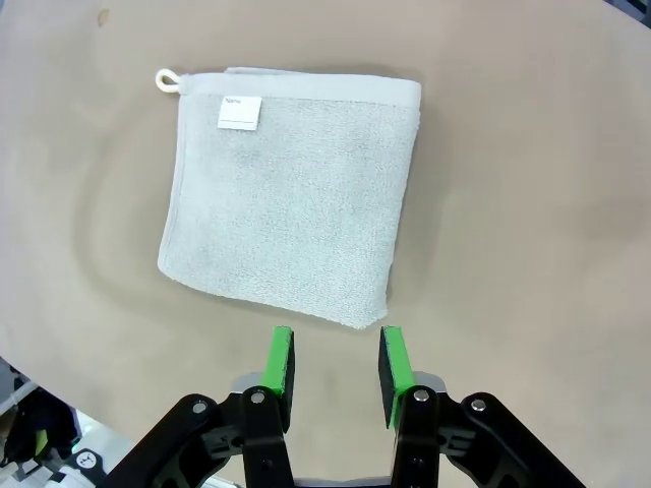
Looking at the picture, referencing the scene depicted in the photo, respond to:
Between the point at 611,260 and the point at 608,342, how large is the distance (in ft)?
0.271

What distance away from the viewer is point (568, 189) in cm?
24.7

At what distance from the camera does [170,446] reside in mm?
81

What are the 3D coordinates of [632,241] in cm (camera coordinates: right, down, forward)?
(27.0, -0.9, 24.6)

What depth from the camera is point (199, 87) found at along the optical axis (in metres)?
0.262

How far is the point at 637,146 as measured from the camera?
0.740 feet

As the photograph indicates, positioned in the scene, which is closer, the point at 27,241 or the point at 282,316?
the point at 282,316

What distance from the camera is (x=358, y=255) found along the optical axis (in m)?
0.266

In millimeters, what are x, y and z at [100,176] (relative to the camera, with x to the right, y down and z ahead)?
(-221, -73, 308)

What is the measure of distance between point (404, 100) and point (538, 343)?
0.233 meters

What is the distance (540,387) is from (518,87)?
0.267 metres

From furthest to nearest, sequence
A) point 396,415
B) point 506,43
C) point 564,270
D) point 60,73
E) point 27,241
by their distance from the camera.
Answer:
point 27,241 → point 60,73 → point 564,270 → point 506,43 → point 396,415

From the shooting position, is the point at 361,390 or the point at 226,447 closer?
the point at 226,447

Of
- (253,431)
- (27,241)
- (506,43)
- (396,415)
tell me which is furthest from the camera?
(27,241)

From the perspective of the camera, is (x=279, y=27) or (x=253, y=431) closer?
(x=253, y=431)

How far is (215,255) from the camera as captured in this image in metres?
0.285

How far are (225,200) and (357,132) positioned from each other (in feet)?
0.372

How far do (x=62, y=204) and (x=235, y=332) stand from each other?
237 millimetres

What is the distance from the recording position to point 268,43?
25.6 cm

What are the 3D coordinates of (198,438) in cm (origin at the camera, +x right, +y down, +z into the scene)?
(-3.5, 5.2, 8.9)

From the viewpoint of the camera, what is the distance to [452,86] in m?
0.245

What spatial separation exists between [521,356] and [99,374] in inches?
18.33

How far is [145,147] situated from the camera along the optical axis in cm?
29.4
